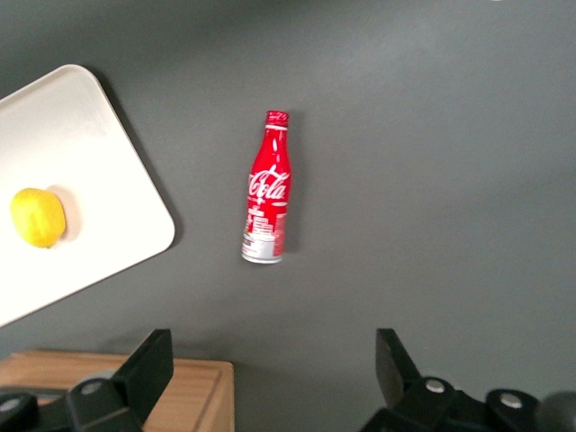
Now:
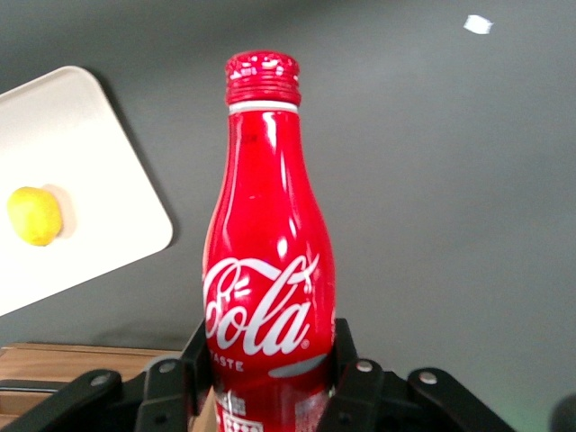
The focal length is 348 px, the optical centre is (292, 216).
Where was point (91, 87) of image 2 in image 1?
[91, 86]
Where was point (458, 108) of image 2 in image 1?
[476, 83]
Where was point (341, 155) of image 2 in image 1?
[349, 141]
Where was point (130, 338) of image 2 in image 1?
[136, 345]
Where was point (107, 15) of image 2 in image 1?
[104, 12]
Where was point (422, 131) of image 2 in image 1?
[437, 111]
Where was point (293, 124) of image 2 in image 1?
moved
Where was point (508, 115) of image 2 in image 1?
[535, 87]
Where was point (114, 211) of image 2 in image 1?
[117, 211]
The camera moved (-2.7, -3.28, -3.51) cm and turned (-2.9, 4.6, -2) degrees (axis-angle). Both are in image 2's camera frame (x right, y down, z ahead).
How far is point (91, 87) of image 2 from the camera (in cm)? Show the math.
Same point in image 1: (91, 86)
Lens distortion: small
Without the rotation = (91, 86) rotated by (2.9, -4.6, 2) degrees = (52, 50)
Disparity in x = 52 - 91 = -39 px
Pixels from centre = 52 - 292 = -240 px
Depth = (focal length * move right - pixels from centre * move ahead) / disparity = (348 * (-2.7) - (-240) * (-3.51)) / (-39) = (-939.6 - 842.4) / (-39) = -1782 / (-39) = 45.7 cm
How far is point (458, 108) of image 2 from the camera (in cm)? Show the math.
Same point in image 1: (476, 83)
Lens distortion: small
Without the rotation = (476, 83) rotated by (2.9, -4.6, 2) degrees = (450, 74)
Disparity in y = 74 - 108 = -34 px
Pixels from centre = 74 - 216 = -142 px
Depth = (focal length * move down - pixels from centre * move ahead) / disparity = (348 * (-3.28) - (-142) * (-3.51)) / (-34) = (-1141.44 - 498.42) / (-34) = -1639.86 / (-34) = 48.2 cm
